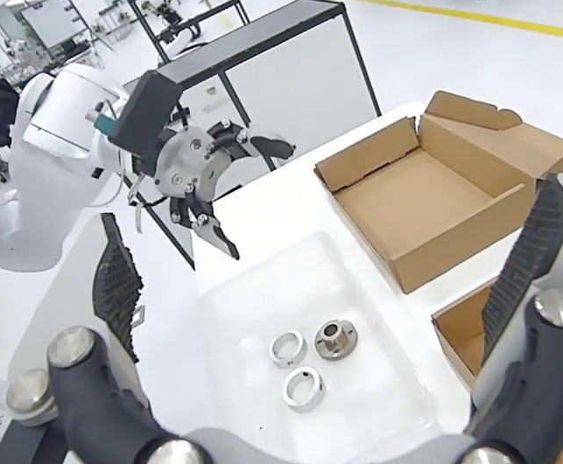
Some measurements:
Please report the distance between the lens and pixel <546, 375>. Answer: 7 centimetres
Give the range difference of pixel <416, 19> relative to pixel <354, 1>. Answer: -112 centimetres
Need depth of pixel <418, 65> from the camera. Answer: 280 centimetres
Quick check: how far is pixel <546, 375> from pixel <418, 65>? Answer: 311 centimetres
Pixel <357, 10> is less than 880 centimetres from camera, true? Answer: yep
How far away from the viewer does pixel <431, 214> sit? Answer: 65 centimetres
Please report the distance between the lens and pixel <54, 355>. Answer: 8 centimetres
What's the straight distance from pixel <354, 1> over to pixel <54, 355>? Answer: 533 centimetres
